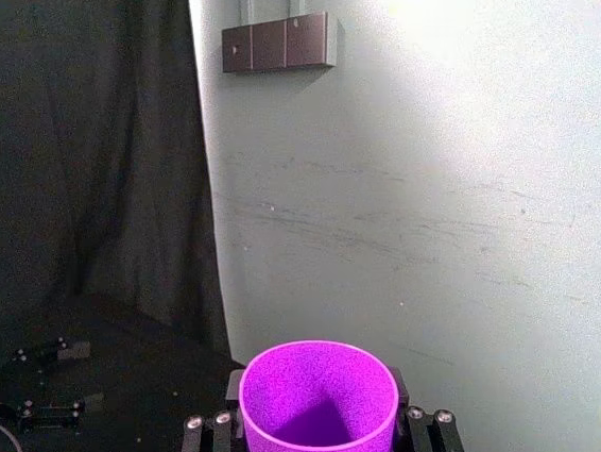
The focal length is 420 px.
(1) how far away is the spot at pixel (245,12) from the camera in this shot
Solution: Around 34.3 in.
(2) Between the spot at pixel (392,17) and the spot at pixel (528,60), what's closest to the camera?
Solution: The spot at pixel (528,60) is nearer.
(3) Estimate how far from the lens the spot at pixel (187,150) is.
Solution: I'd estimate 37.3 in.
